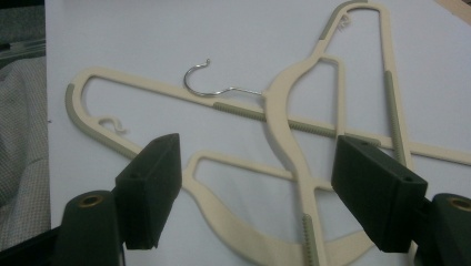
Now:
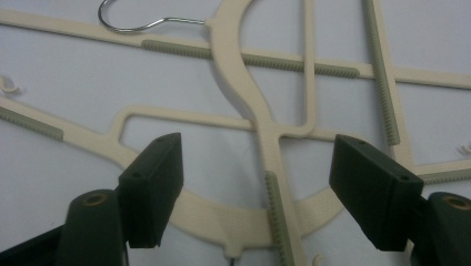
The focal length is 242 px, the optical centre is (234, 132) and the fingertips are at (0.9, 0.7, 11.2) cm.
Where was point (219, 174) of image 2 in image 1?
[266, 212]
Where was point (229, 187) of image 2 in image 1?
[273, 223]
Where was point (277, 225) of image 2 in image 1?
[310, 257]
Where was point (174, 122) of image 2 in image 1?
[234, 167]
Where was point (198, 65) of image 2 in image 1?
[254, 125]
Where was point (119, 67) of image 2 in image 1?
[196, 120]
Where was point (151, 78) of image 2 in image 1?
[219, 131]
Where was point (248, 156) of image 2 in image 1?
[289, 201]
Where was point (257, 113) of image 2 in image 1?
[297, 167]
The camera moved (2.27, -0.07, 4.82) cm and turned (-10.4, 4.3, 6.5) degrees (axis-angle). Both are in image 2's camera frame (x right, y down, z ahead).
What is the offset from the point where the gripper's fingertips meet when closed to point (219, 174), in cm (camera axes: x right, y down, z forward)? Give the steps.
Same point in image 1: (266, 212)
Lens distortion: small
With the camera's turn undone = (266, 212) rotated by (10.4, -4.3, -6.5) degrees = (253, 162)
Disparity in x = 253 - 219 = 34 px
Pixels from centre = 253 - 234 = 19 px
Depth = (focal length · move right - pixels from centre · move ahead) / disparity = (242 · 2.27 - 19 · 4.82) / 34 = (549.34 - 91.58) / 34 = 457.76 / 34 = 13.5 cm
Right of the camera = (x - centre x) · depth / focal length = (219 - 234) · 13.5 / 242 = -0.8 cm
Down from the camera = (y - centre y) · depth / focal length = (174 - 132) · 13.5 / 242 = 2.3 cm
From the fingertips = (right, down, depth) - fingertips = (-0.8, 2.3, 13.5) - (0.9, 0.7, 11.2) = (-1.7, 1.6, 2.3) cm
Between the fingers? no
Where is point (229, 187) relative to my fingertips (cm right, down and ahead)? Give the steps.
Same point in image 1: (273, 223)
Lens distortion: small
With the camera's turn undone = (273, 223) rotated by (10.4, -4.3, -6.5) degrees = (260, 171)
Disparity in x = 260 - 229 = 31 px
Pixels from centre = 260 - 234 = 26 px
Depth = (focal length · move right - pixels from centre · move ahead) / disparity = (242 · 2.27 - 26 · 4.82) / 31 = (549.34 - 125.32) / 31 = 424.02 / 31 = 13.7 cm
Right of the camera = (x - centre x) · depth / focal length = (229 - 234) · 13.7 / 242 = -0.3 cm
Down from the camera = (y - centre y) · depth / focal length = (187 - 132) · 13.7 / 242 = 3.1 cm
From the fingertips = (right, down, depth) - fingertips = (-0.3, 3.1, 13.7) - (0.9, 0.7, 11.2) = (-1.2, 2.4, 2.5) cm
Between the fingers? no
